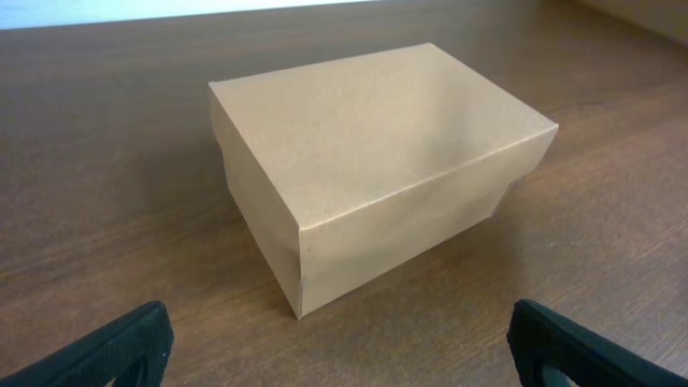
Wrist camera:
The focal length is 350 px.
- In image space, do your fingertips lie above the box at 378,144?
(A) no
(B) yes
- (A)
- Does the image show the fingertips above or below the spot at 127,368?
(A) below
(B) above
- (B)
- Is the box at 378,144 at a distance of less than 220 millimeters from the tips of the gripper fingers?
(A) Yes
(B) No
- (A)
